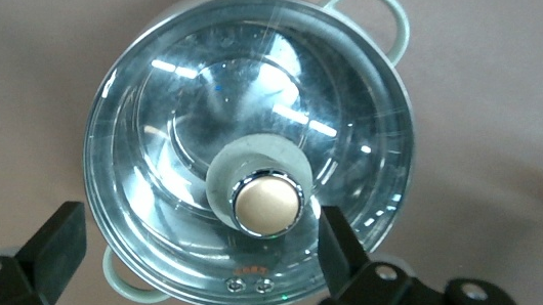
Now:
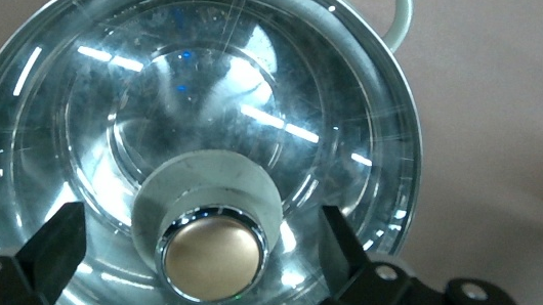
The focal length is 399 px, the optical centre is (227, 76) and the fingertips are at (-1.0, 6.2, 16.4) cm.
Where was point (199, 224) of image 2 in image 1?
[256, 182]
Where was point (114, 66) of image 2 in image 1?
[174, 75]
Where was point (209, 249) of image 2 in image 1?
[265, 198]
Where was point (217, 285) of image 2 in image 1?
[271, 222]
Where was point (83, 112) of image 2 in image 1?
[151, 112]
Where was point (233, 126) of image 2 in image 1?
[268, 119]
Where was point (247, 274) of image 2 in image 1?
[290, 216]
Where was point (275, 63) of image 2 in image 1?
[301, 72]
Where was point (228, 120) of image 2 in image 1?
[264, 114]
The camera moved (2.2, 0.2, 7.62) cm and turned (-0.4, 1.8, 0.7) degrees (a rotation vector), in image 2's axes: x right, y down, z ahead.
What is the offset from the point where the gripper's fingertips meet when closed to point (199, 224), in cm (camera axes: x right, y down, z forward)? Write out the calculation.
Same point in image 1: (256, 182)
Lens distortion: small
Corrected for the turn = (256, 182) rotated by (0.4, -1.8, -0.7) degrees = (245, 179)
Shift in x = 245 − 199 = 46 px
Pixels from centre = 245 − 227 = 18 px
Depth = (focal length × move right − pixels from centre × move ahead) ÷ shift = (399 × 2.2 − 18 × 7.62) ÷ 46 = (877.8 − 137.16) ÷ 46 = 740.64 ÷ 46 = 16.1 cm
Right of the camera = (x − centre x) × depth ÷ focal length = (199 − 227) × 16.1 ÷ 399 = -1.1 cm
Down from the camera = (y − centre y) × depth ÷ focal length = (224 − 76) × 16.1 ÷ 399 = 6.0 cm
Offset = (right, down, depth) − fingertips = (-1.1, 6.0, 16.1) − (-1.0, 6.2, 16.4) = (-0.1, -0.2, -0.3) cm
Would closing now pinch that exact spot? yes
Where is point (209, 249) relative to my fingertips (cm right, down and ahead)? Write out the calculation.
Same point in image 1: (265, 198)
Lens distortion: small
Corrected for the turn = (265, 198) rotated by (0.4, -1.8, -0.7) degrees = (254, 194)
Shift in y = 194 − 249 = -55 px
Pixels from centre = 194 − 76 = 118 px
Depth = (focal length × move down − pixels from centre × move ahead) ÷ shift = (399 × 0.2 − 118 × 7.62) ÷ (-55) = (79.8 − 899.16) ÷ (-55) = -819.36 ÷ (-55) = 14.9 cm
Right of the camera = (x − centre x) × depth ÷ focal length = (209 − 227) × 14.9 ÷ 399 = -0.7 cm
Down from the camera = (y − centre y) × depth ÷ focal length = (249 − 76) × 14.9 ÷ 399 = 6.5 cm
Offset = (right, down, depth) − fingertips = (-0.7, 6.5, 14.9) − (-1.0, 6.2, 16.4) = (0.3, 0.3, -1.5) cm
Would closing now pinch that exact spot? yes
